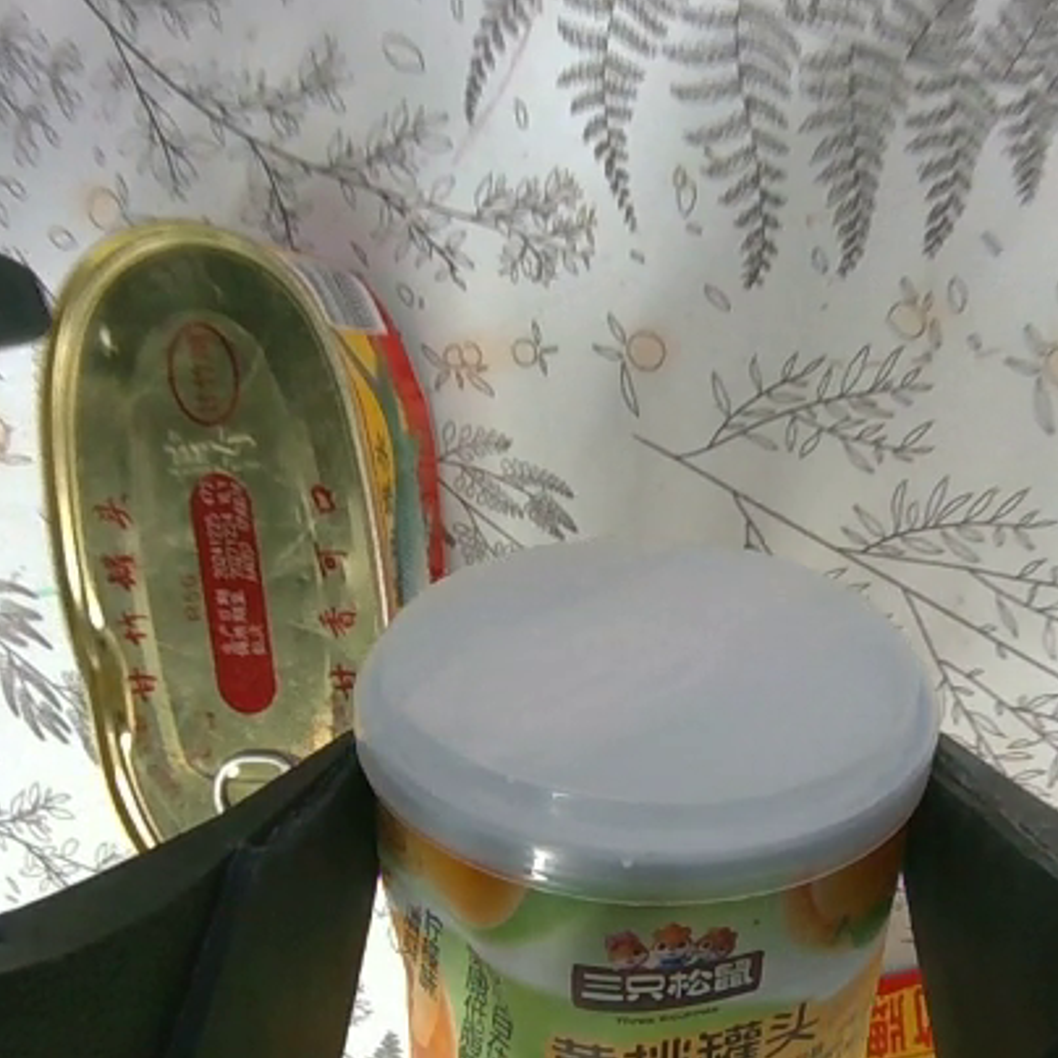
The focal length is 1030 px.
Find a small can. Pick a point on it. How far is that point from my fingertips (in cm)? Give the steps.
Where the fingertips would meet: at (643, 747), depth: about 14.9 cm
Small can: at (648, 758), depth: about 11.0 cm
Ahead = object depth - fingertip depth = 11.0 - 14.9 = -3.9 cm
Right of the fingertips: about 0.1 cm
Down from the fingertips: about -0.4 cm
Straight-line distance = sqrt(ahead^2 + right^2 + down^2) = sqrt((-3.9)^2 + 0.1^2 + (-0.4)^2) = 3.9 cm
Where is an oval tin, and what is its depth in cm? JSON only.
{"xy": [216, 504], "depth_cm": 20.7}
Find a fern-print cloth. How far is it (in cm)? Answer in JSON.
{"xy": [1033, 307], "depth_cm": 20.9}
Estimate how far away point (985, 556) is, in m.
0.221
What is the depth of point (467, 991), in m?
0.118
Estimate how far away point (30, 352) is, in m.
0.250
